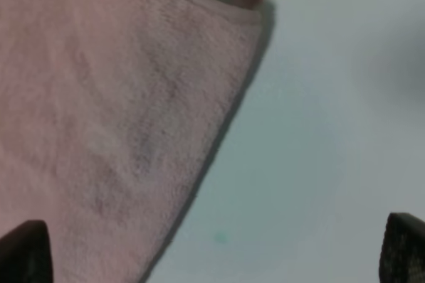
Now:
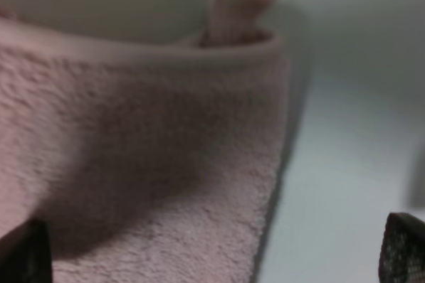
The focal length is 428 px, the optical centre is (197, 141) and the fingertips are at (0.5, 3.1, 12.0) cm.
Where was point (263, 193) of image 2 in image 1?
[232, 88]
